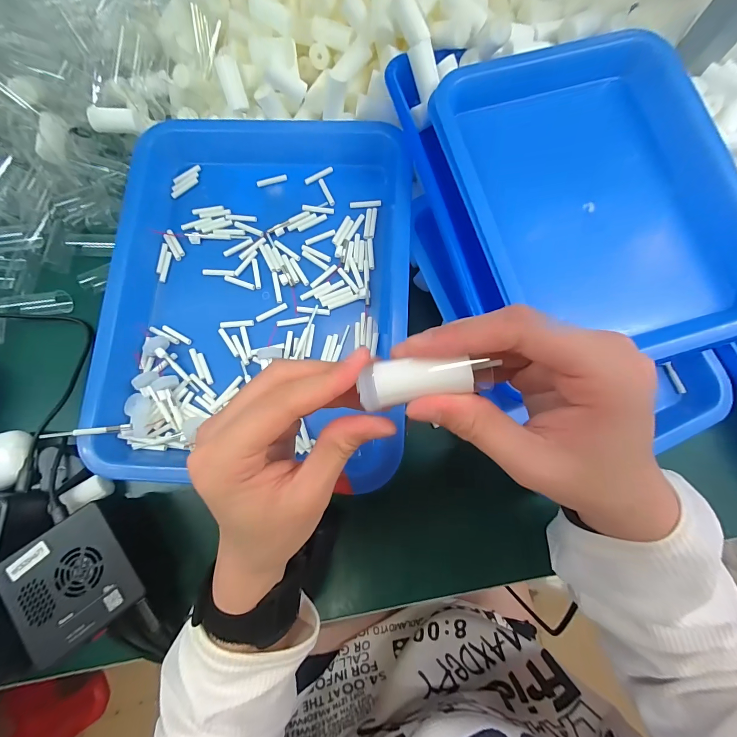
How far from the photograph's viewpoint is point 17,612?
215 mm

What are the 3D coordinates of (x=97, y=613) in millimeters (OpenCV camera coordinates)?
(-180, 162, 221)

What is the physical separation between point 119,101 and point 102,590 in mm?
442

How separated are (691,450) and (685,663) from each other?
0.201m

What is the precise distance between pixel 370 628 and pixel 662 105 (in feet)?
2.048

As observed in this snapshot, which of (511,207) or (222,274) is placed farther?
(511,207)

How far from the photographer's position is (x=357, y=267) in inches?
12.18

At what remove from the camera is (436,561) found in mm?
295

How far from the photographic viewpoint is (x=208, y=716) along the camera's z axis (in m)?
0.188

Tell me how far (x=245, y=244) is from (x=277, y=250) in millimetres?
32

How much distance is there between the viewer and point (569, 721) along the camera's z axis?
297mm

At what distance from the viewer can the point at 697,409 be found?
0.998 feet

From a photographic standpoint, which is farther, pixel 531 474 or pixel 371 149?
pixel 371 149

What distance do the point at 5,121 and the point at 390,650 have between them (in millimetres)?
709

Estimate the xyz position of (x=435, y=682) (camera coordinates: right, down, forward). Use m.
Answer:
(0.069, 0.324, 0.344)

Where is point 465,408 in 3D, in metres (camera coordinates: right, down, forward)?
(0.039, 0.016, 0.136)

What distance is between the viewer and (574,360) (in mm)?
117

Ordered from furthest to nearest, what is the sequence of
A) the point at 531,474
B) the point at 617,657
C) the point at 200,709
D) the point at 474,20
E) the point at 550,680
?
the point at 550,680 → the point at 474,20 → the point at 617,657 → the point at 200,709 → the point at 531,474

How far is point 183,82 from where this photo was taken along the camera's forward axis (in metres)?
0.333

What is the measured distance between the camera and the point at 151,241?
31.9 centimetres

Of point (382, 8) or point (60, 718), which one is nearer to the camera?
point (382, 8)

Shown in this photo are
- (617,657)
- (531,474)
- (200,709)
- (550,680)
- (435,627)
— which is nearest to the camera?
(531,474)

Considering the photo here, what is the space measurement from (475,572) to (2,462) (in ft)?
1.315
